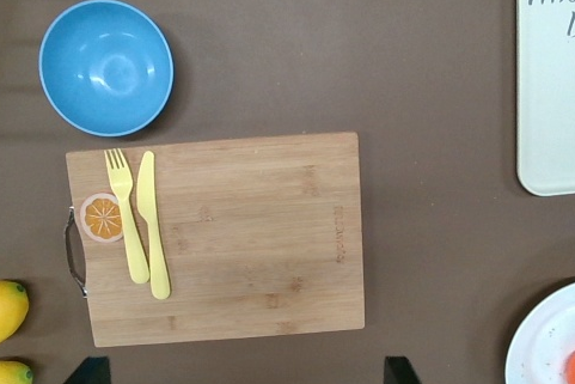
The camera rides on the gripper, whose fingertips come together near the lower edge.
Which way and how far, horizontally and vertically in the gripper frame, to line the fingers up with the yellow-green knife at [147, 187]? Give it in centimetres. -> left: 13.7, up: 3.6
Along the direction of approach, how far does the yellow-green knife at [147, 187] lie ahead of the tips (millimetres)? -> 365
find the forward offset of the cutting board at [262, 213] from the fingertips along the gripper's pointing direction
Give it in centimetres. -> 37.3
